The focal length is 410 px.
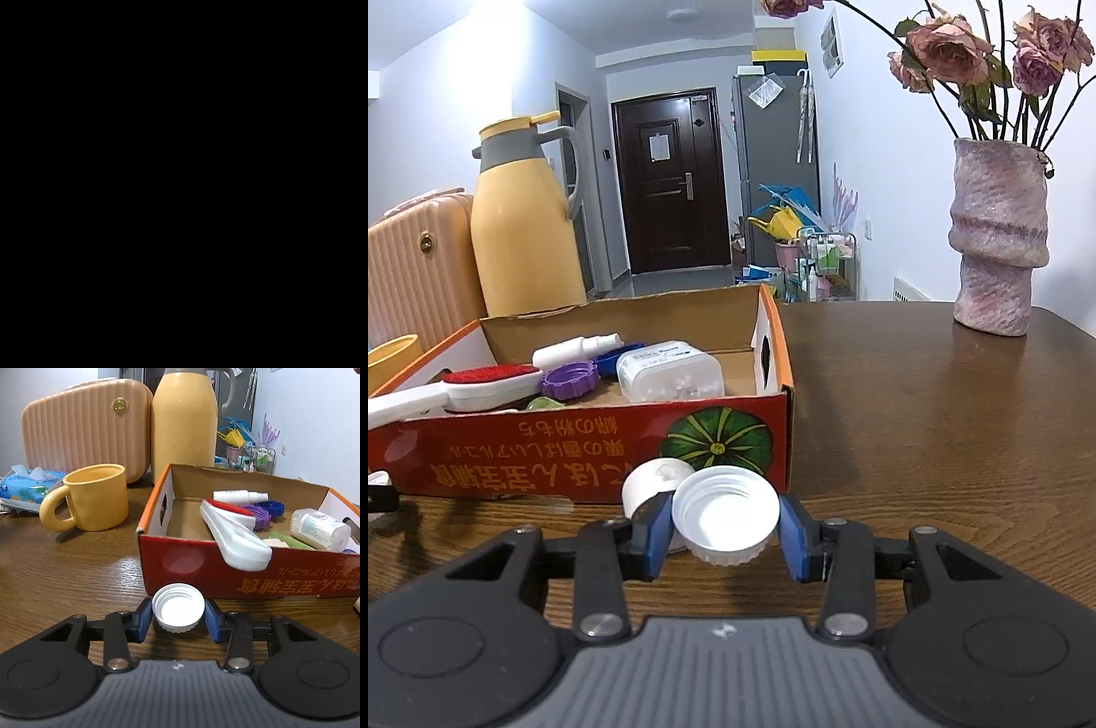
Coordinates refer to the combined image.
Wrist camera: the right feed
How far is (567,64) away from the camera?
284.6cm

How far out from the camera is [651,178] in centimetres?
420.6

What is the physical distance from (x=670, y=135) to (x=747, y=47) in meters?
1.34

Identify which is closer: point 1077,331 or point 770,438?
point 770,438

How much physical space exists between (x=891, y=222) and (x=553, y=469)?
1.50 m

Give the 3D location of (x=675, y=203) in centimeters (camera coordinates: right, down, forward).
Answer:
(-61.5, -176.3, 430.6)

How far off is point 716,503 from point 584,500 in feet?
0.42

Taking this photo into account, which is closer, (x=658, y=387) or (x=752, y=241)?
(x=658, y=387)

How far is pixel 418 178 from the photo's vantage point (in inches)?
87.22

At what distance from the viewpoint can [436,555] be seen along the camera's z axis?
0.612ft

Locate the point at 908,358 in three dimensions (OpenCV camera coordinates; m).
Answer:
(0.176, -0.007, 0.392)

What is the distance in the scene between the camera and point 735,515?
134mm

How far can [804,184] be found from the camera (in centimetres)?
272.2

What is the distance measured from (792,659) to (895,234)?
155.5cm

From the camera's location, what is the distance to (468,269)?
0.46 meters

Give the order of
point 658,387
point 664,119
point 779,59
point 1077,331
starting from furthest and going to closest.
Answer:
1. point 664,119
2. point 779,59
3. point 1077,331
4. point 658,387

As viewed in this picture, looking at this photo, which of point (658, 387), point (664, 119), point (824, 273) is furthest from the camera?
point (664, 119)

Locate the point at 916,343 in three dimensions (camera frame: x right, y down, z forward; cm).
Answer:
(20.2, -2.6, 42.9)

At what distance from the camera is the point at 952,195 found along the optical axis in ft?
3.00

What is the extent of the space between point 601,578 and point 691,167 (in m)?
4.64

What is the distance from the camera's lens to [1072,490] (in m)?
0.20

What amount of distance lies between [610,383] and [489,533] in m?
0.20
